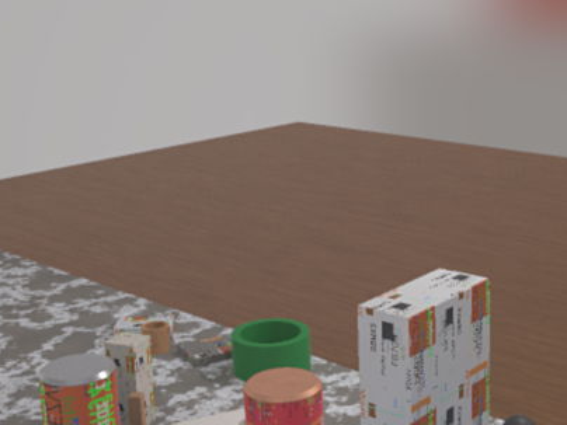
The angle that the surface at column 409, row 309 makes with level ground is 1°.
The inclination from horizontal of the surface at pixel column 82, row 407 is 90°.
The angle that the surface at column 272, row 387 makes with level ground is 0°.
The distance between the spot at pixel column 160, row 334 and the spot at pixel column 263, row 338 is 136 mm.
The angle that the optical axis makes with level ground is 14°.
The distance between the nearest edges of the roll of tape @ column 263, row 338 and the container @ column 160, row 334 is 106 mm.
